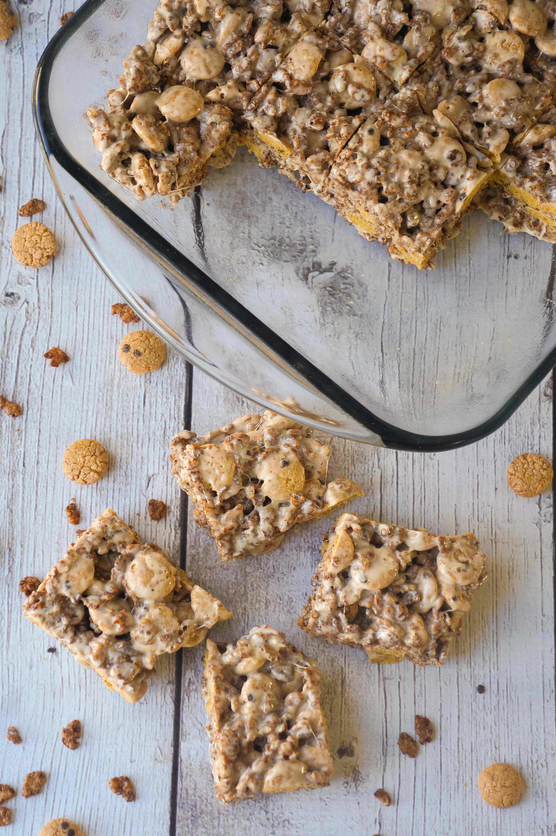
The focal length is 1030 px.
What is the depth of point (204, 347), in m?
0.34
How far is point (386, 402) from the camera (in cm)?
33.3
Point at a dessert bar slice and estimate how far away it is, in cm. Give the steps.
Position in the image: (120, 605)
Opposite edges: (48, 573), (200, 640)
Apparent size = sqrt((200 - 48)^2 + (640 - 573)^2) = 166 px
Physical size ≈ 6.3 cm
Depth = focal length * physical size / apparent size = 1030 * 6.3 / 166 = 39.1 cm
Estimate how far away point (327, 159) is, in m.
0.32
